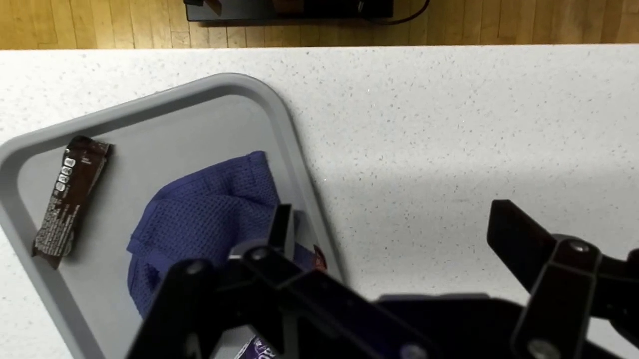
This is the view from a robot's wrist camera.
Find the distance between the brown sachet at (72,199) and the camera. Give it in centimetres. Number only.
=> 34.7
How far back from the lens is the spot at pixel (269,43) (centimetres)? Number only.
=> 120.1
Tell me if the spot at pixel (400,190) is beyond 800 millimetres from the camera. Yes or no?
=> no
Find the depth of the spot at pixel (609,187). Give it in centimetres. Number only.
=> 39.9
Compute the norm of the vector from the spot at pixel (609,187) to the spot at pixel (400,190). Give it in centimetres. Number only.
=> 23.1
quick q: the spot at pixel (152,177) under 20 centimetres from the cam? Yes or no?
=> no
